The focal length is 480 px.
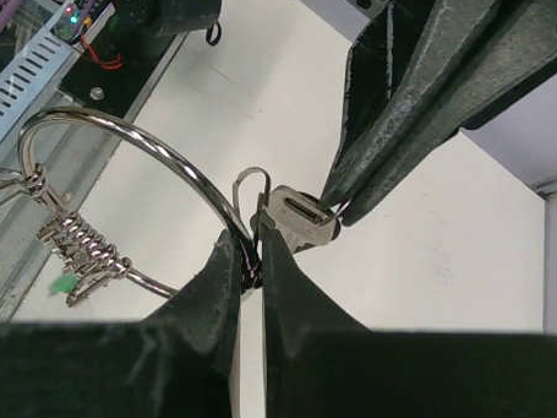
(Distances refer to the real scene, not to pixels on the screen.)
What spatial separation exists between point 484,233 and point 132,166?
567 mm

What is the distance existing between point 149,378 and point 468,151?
86.4cm

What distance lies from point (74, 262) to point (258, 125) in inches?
17.12

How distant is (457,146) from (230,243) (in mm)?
757

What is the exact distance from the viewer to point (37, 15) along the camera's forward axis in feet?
1.573

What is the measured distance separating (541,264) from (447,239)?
0.791ft

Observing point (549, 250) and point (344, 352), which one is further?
point (549, 250)

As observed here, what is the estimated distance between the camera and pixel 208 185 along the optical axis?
0.384ft

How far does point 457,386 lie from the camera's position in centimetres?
3.3

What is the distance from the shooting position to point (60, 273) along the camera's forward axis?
0.420 m

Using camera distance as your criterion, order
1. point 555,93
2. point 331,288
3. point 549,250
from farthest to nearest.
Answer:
point 549,250
point 555,93
point 331,288

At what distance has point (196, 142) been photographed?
0.534 meters

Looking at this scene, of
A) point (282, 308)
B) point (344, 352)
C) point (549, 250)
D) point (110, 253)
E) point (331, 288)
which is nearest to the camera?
point (344, 352)

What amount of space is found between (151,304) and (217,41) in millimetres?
325

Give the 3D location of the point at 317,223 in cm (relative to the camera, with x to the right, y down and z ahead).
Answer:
(1.2, 0.4, 15.1)

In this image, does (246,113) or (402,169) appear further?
(246,113)

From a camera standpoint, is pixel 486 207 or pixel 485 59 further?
pixel 486 207

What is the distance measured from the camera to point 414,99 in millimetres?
133

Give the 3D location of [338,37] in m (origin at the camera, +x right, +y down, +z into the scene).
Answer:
(0.092, -0.264, 0.724)

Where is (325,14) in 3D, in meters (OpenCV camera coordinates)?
(0.077, -0.324, 0.779)

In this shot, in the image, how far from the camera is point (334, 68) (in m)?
0.699

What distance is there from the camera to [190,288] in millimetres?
97

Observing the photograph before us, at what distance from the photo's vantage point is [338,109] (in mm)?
677
